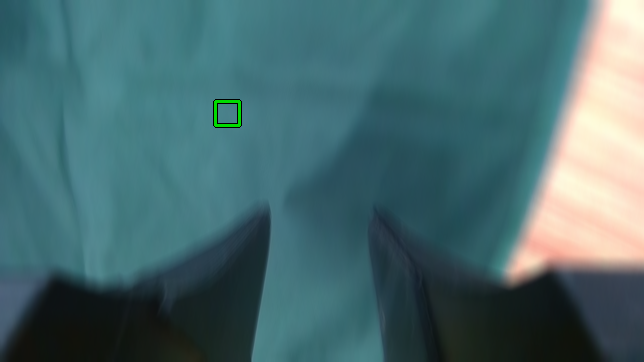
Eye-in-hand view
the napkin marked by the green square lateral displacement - Left: 1.7 in
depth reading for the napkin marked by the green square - 6.1 in
